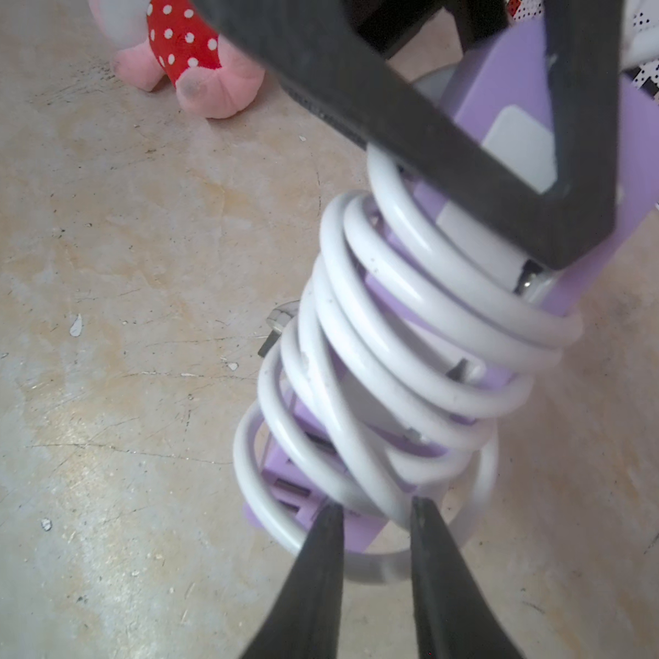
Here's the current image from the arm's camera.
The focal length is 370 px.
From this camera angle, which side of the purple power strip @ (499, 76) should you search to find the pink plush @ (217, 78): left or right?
left
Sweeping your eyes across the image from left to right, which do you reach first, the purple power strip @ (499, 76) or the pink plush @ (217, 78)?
the pink plush
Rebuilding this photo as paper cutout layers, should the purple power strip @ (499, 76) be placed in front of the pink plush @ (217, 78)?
yes
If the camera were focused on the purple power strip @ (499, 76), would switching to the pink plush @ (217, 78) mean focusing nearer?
no
